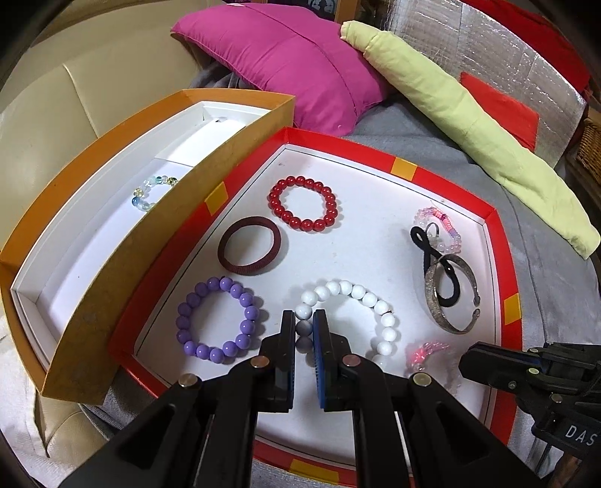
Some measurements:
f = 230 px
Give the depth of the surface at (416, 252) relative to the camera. about 17.3 centimetres
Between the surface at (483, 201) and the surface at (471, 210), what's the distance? about 1.9 centimetres
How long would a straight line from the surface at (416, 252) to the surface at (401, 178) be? about 9.4 centimetres
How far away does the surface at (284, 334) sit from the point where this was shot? about 9.6 centimetres
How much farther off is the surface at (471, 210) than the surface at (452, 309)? about 5.9 centimetres
